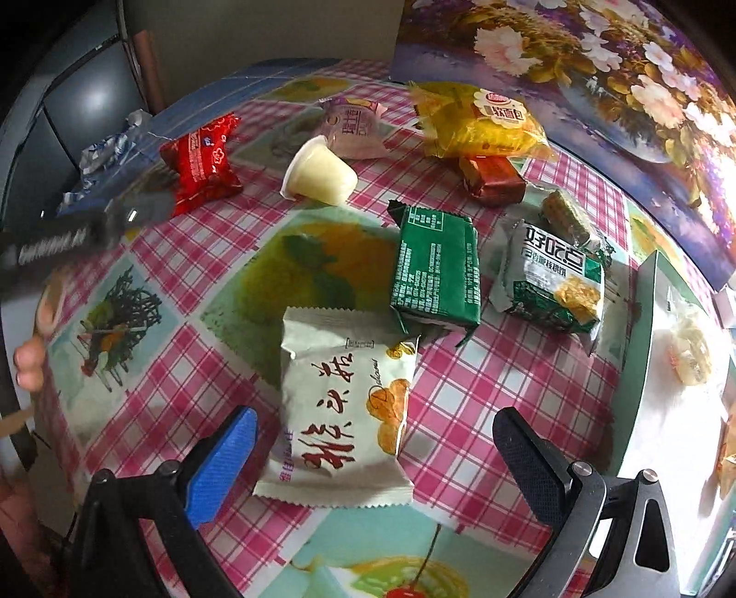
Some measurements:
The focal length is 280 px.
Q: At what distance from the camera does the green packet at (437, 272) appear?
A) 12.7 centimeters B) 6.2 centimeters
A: A) 12.7 centimeters
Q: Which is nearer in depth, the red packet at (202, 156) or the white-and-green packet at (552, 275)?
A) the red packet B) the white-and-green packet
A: B) the white-and-green packet
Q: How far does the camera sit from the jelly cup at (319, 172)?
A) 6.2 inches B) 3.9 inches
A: A) 6.2 inches
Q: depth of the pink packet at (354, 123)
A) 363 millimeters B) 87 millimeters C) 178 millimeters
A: C) 178 millimeters
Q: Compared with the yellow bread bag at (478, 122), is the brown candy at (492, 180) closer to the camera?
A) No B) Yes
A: A) No
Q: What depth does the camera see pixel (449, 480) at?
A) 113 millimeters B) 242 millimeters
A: A) 113 millimeters
